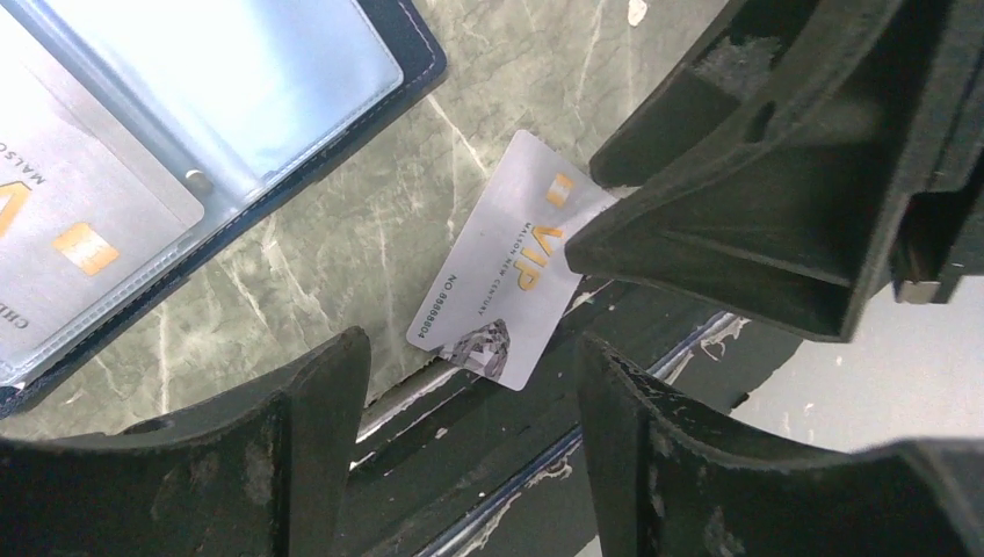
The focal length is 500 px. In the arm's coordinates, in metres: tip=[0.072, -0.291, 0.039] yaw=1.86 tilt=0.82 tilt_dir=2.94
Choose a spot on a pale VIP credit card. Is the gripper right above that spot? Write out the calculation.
Pale VIP credit card: pixel (497, 301)
Where the gripper would land: (432, 315)
Gap right in the image ≈ 0.025 m
Gap up in the image ≈ 0.003 m
Image right, in the arm's axes = (cos(yaw), sin(yaw)) = (cos(1.86), sin(1.86)) = (-0.285, 0.958)
Image up, in the arm's axes = (-sin(yaw), cos(yaw)) = (-0.958, -0.285)
Move = gap right · image right + gap up · image up = 0.025 · (-0.285, 0.958) + 0.003 · (-0.958, -0.285) = (-0.010, 0.023) m
New position = tip + move = (0.072, -0.291) + (-0.010, 0.023) = (0.062, -0.268) m
Distance to move = √((-0.010)² + 0.023²) = 0.025 m
Lined up (within 0.02 m)? 0.025 ≥ 0.02, so no
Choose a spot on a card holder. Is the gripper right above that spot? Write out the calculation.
Card holder: pixel (251, 130)
Where the gripper would land: (432, 315)
Gap right in the image ≈ -0.054 m
Gap up in the image ≈ 0.059 m
Image right, in the arm's axes = (cos(yaw), sin(yaw)) = (cos(1.86), sin(1.86)) = (-0.285, 0.958)
Image up, in the arm's axes = (-sin(yaw), cos(yaw)) = (-0.958, -0.285)
Move = gap right · image right + gap up · image up = -0.054 · (-0.285, 0.958) + 0.059 · (-0.958, -0.285) = (-0.041, -0.069) m
New position = tip + move = (0.072, -0.291) + (-0.041, -0.069) = (0.031, -0.360) m
Distance to move = √((-0.041)² + (-0.069)²) = 0.080 m
Lined up (within 0.02 m)? 0.080 ≥ 0.02, so no
